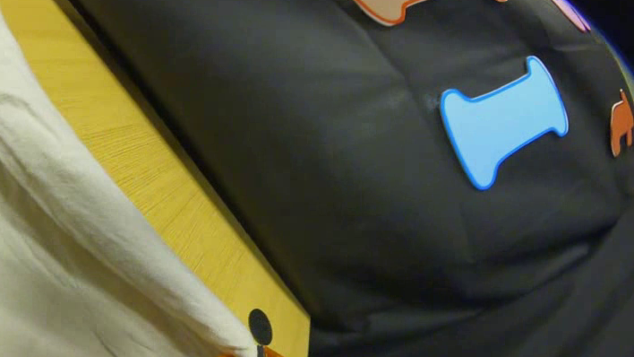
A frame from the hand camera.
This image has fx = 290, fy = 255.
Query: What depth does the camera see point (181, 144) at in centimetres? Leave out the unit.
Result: 35.6
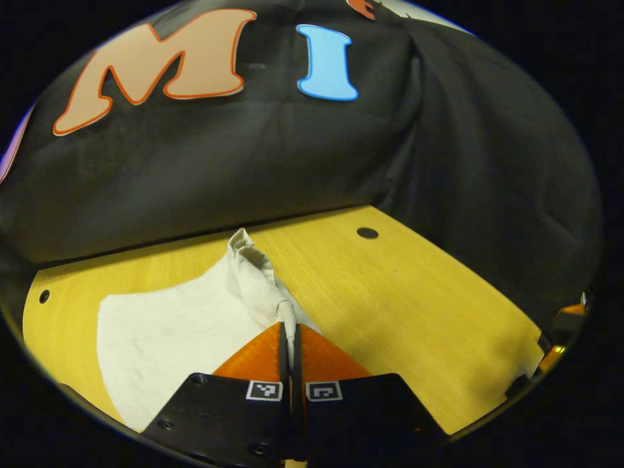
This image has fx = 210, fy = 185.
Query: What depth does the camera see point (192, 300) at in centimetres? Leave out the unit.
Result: 22.5
